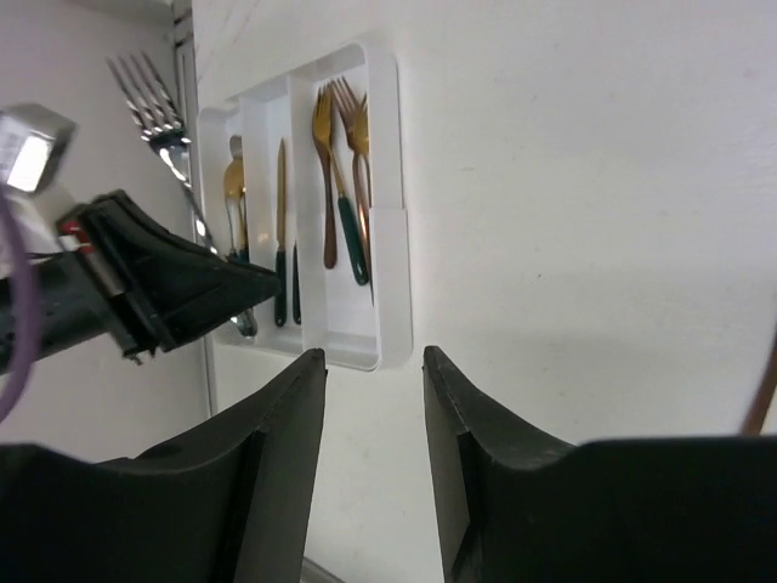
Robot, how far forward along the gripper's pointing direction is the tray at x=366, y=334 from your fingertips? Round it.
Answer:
About 18 centimeters along the axis.
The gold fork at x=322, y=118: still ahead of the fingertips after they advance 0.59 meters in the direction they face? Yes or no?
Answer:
No
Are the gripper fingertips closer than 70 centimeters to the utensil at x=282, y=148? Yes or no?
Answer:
Yes
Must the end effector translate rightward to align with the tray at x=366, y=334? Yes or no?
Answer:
No
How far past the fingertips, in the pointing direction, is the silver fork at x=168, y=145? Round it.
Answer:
Approximately 29 centimeters.
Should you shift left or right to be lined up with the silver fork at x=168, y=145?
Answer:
Left, as far as I can tell.
